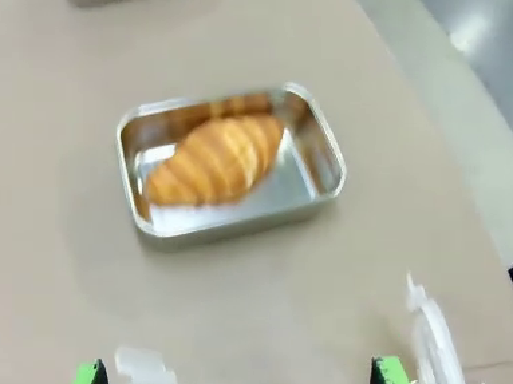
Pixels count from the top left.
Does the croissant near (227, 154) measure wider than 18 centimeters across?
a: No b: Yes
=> a
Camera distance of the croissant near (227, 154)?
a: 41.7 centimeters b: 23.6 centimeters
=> a
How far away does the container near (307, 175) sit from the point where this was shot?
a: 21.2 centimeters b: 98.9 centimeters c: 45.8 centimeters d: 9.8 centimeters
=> c
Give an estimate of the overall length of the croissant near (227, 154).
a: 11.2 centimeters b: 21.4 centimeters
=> a
